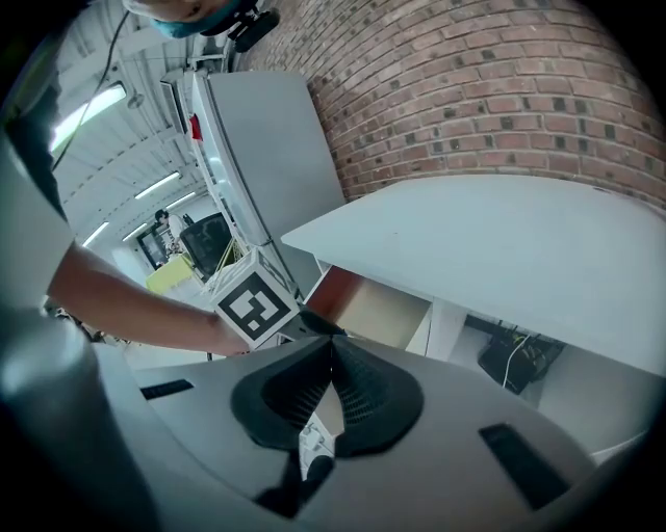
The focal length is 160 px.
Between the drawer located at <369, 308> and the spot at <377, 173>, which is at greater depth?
The spot at <377, 173>, by depth.
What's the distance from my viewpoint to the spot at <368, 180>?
It's roughly 79.2 cm from the lens.
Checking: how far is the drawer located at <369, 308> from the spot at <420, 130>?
It comes to 68.9 cm.
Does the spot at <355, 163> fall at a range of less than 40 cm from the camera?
No
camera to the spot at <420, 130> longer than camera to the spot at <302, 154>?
No
